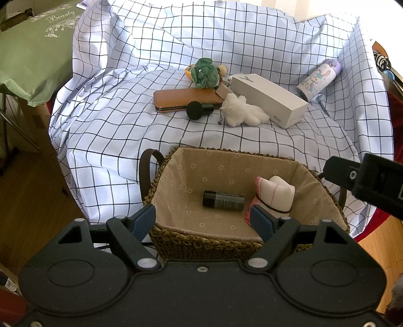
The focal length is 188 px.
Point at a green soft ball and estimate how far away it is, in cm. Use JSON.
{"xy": [204, 73], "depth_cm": 39.6}
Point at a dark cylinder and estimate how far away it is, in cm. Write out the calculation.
Position in the image: (223, 200)
Endpoints: (202, 198), (244, 203)
Apparent size = √((244 - 202)² + (203 - 198)²) = 42 px
Physical size ≈ 6.8 cm
Depth = focal length × physical size / apparent size = 188 × 6.8 / 42 = 30.4 cm
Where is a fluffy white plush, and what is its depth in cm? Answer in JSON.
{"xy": [243, 112], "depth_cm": 33.3}
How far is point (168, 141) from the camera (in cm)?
30.3
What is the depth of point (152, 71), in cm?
49.5
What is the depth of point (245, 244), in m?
0.144
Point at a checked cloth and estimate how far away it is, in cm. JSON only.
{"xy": [113, 113], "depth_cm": 35.0}
